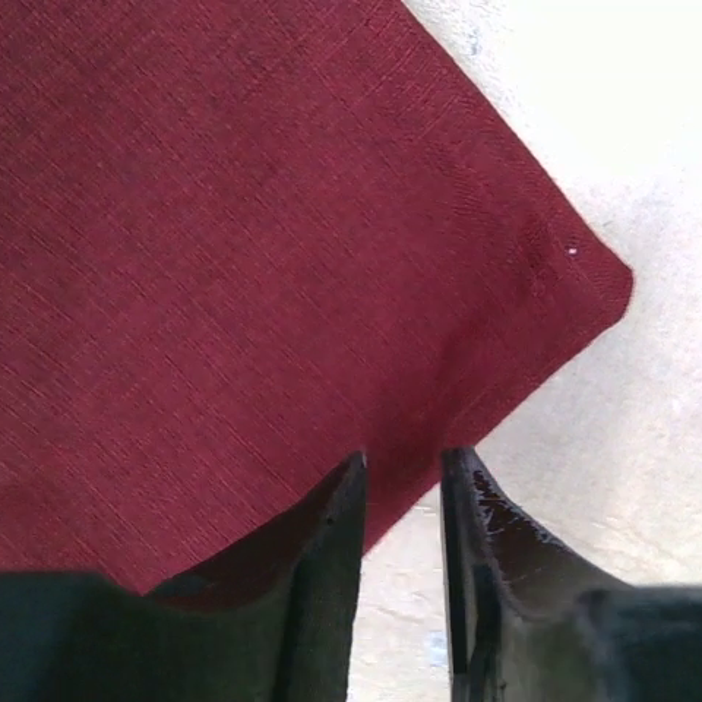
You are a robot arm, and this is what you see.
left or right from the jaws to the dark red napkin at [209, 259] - Left
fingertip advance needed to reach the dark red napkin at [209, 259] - 4cm
